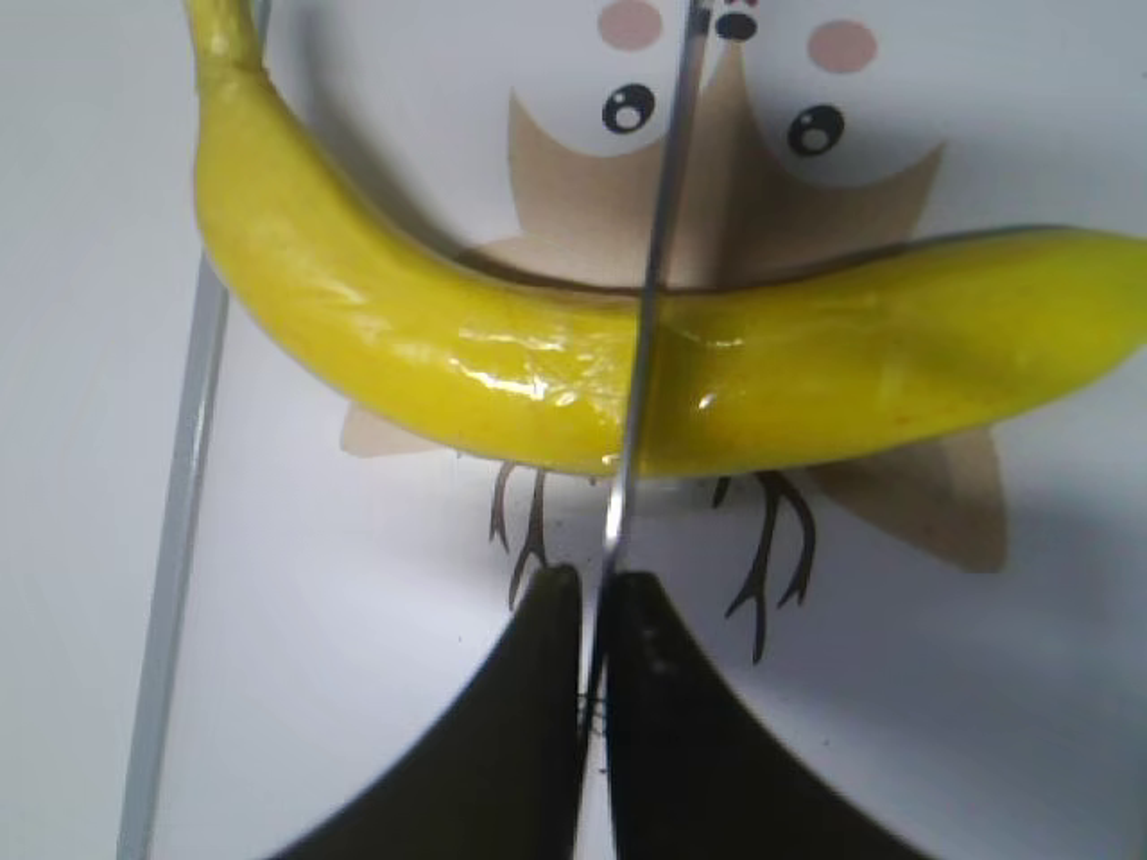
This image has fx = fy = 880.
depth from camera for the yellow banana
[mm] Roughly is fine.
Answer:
136 millimeters
